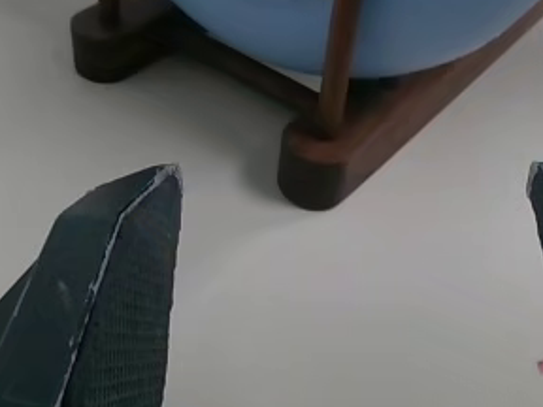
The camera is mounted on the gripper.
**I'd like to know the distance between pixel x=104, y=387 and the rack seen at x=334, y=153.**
From pixel x=104, y=387 to the rack seen at x=334, y=153 it is 16.2 centimetres.

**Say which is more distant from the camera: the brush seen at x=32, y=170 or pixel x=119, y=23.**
I can't tell, because I don't see any brush.

